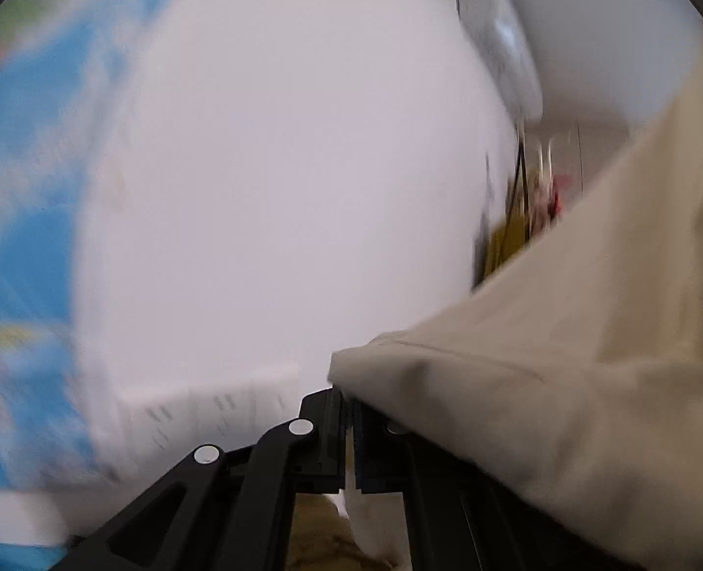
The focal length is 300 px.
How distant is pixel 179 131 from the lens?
0.216 meters

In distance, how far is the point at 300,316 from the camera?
1.180 feet

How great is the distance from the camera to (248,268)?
0.299m

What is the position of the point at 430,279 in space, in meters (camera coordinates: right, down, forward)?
(0.160, -0.013, 0.601)

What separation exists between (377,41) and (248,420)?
0.628 meters

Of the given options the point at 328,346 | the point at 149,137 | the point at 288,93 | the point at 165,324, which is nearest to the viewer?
the point at 149,137

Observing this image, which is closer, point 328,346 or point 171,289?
point 171,289

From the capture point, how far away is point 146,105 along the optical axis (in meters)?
0.186

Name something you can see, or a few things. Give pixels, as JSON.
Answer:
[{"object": "large cream garment", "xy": [565, 371]}]

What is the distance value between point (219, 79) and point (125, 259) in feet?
0.652

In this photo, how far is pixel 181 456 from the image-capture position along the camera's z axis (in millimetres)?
257

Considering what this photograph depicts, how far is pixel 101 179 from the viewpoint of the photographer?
0.564 ft

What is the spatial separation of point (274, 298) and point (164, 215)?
0.153 metres

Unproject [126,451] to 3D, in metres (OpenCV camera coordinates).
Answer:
(-0.230, 0.170, 0.208)

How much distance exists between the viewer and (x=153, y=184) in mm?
209

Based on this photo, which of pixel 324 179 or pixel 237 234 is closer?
pixel 237 234

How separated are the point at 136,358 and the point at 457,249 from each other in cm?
67.7

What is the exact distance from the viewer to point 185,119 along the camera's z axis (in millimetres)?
217
